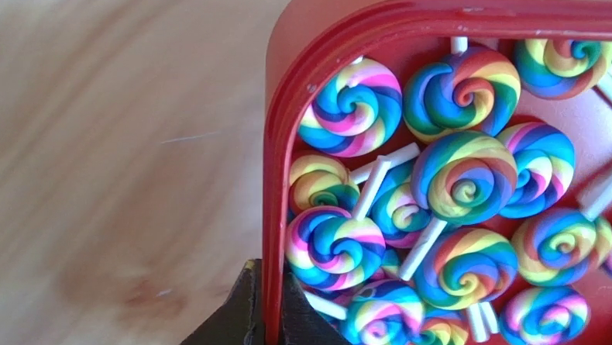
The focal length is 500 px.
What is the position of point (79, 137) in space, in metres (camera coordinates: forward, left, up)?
(0.132, 0.061, 0.009)

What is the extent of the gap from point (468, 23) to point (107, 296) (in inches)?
5.01

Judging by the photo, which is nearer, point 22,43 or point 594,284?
point 22,43

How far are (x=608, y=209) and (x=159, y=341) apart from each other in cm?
14.9

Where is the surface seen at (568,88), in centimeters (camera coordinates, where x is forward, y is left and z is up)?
(13.3, -6.6, 2.1)

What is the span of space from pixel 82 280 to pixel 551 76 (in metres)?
0.140

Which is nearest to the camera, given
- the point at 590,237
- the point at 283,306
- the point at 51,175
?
the point at 283,306

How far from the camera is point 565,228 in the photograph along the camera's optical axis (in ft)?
0.487

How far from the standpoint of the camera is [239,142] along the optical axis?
0.173 m

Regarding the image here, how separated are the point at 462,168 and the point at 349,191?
0.029 metres

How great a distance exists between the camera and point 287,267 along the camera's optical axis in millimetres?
131

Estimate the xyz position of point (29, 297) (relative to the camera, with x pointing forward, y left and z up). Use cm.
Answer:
(13.4, 7.8, -3.5)

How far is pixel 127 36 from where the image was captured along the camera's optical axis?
13.5cm

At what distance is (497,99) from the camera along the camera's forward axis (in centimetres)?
13.1

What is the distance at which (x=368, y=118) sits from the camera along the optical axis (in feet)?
0.413

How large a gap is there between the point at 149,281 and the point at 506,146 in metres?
0.116

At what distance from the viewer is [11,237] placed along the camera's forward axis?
0.126m

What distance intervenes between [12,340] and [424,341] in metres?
0.121

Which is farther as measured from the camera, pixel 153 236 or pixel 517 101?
pixel 153 236

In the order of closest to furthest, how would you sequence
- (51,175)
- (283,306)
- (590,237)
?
(283,306), (51,175), (590,237)

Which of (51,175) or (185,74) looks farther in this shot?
(185,74)

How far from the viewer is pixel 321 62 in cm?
8.7

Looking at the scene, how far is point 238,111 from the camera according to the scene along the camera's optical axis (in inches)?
6.65
